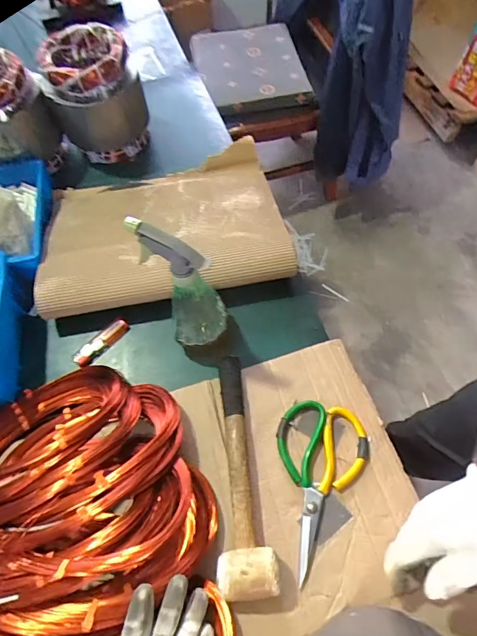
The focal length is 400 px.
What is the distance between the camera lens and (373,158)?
151.3 centimetres

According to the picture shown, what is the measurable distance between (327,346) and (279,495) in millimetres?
201

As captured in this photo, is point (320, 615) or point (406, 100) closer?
point (320, 615)

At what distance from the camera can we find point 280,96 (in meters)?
1.380

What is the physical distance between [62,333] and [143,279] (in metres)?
0.144

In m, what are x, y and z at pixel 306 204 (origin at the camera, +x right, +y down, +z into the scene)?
(0.310, -0.520, 1.856)

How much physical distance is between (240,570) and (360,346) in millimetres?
1142

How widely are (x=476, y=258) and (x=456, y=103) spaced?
0.864 m

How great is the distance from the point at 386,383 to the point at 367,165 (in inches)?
32.51

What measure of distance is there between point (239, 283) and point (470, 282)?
4.427 ft

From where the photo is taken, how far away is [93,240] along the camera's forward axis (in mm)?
591

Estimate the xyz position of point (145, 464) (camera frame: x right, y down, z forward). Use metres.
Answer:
(-0.100, 0.158, 0.438)

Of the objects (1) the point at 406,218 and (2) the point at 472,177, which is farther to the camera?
(2) the point at 472,177

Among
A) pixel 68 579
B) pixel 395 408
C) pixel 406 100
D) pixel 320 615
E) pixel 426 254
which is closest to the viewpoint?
pixel 68 579

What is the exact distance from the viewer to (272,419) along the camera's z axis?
0.506 metres

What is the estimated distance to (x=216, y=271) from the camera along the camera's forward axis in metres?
0.577

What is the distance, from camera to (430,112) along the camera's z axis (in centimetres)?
203.5

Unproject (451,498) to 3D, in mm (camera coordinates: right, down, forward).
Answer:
(198, 168, 377)

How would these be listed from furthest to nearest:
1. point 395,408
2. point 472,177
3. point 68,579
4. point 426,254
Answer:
1. point 472,177
2. point 426,254
3. point 395,408
4. point 68,579

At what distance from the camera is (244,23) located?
7.879 ft

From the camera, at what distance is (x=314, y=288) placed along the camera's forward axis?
60.76 inches

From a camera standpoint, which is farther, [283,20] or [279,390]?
[283,20]

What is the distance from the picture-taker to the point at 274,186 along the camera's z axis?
1.847 metres
